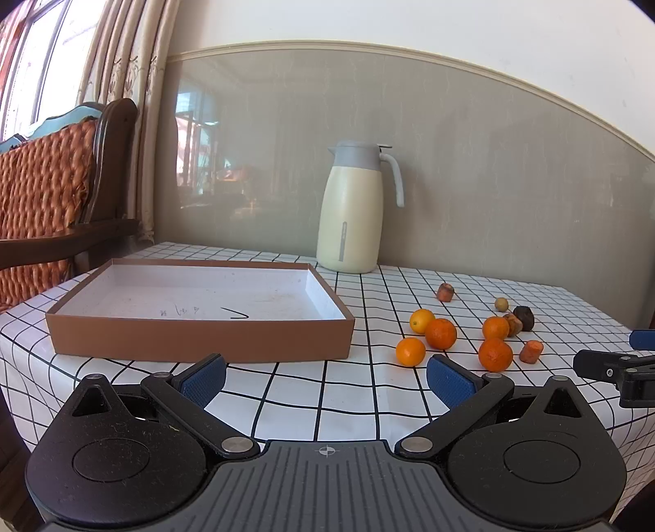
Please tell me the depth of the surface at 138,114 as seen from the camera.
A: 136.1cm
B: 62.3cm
B
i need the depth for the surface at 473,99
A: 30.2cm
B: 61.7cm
B
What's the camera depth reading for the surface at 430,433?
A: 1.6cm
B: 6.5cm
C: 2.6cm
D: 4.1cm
B
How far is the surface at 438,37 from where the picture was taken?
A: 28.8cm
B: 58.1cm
B
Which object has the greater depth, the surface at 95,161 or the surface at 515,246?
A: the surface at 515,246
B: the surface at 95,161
A
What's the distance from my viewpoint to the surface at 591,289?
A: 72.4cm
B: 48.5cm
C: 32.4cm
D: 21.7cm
A
